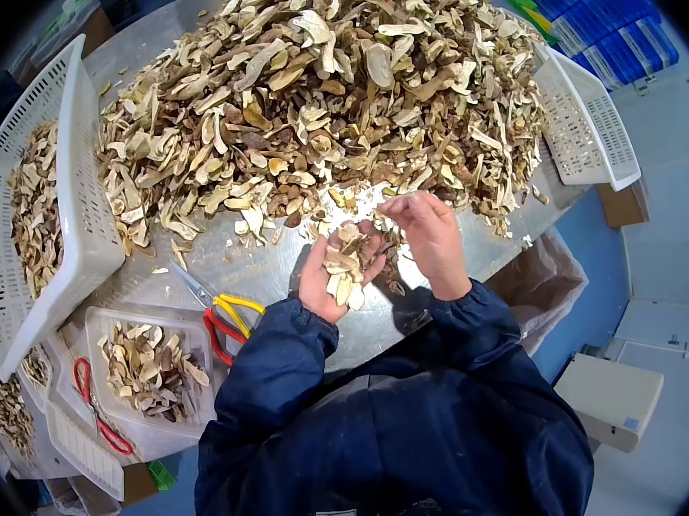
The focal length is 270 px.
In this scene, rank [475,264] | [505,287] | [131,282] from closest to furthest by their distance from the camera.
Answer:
1. [131,282]
2. [475,264]
3. [505,287]

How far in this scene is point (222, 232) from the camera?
0.370 metres

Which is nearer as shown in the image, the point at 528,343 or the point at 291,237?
the point at 291,237

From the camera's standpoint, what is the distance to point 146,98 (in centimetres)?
26.0

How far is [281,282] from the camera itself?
0.383 m

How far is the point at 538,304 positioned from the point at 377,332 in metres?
0.690

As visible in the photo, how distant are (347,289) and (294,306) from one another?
73 millimetres

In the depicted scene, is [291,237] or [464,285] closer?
[464,285]

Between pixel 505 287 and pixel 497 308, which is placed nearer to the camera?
pixel 497 308

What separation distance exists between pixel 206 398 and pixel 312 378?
0.194m

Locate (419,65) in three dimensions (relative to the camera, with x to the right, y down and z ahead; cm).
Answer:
(9.4, -25.1, 26.5)

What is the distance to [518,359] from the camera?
0.938ft

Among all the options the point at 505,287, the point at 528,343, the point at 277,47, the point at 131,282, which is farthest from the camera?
the point at 505,287

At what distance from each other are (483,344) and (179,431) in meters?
0.528

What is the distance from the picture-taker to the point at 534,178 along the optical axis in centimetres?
50.7

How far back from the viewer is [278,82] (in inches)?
10.09

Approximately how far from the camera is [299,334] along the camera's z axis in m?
0.300

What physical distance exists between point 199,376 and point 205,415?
88mm

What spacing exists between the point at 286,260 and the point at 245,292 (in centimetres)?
7.8

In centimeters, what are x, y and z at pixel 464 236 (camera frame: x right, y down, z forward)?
(21.9, -4.3, 45.2)

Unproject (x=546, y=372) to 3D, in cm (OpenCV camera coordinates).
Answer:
(159.5, 88.2, 149.1)

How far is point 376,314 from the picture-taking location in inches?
16.03

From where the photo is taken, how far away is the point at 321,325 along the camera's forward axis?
314 millimetres
